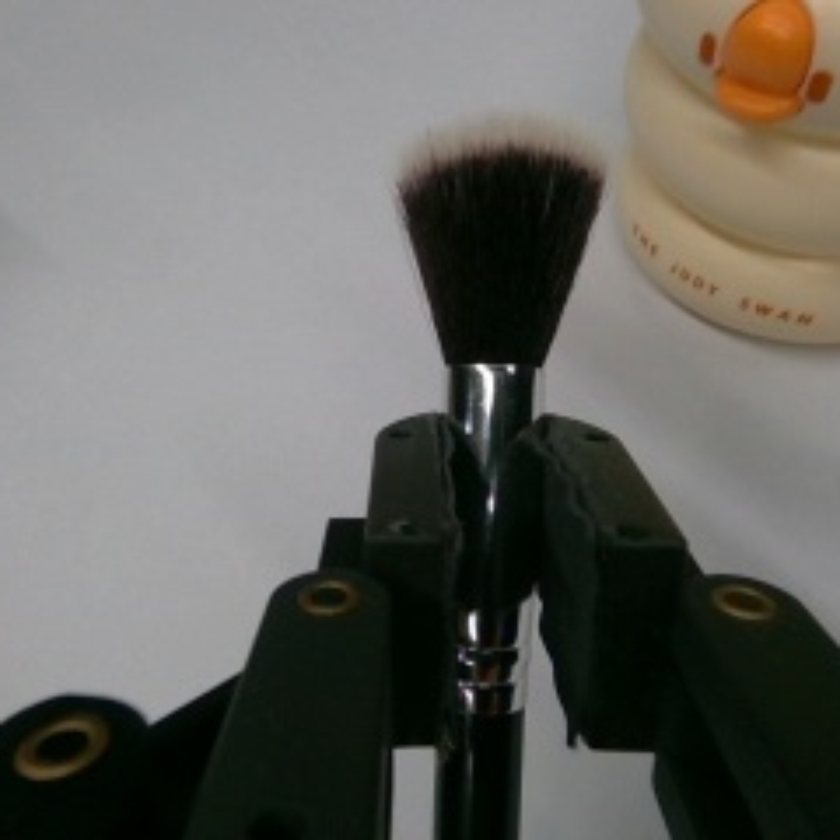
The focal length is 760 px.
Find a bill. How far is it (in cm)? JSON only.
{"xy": [768, 54], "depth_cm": 13.7}
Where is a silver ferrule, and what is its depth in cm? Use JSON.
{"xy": [488, 421], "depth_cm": 8.4}
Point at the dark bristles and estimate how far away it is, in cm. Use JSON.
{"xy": [502, 239], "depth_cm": 7.9}
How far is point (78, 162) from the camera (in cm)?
30.3
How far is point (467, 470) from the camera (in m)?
0.086
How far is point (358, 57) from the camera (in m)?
0.305
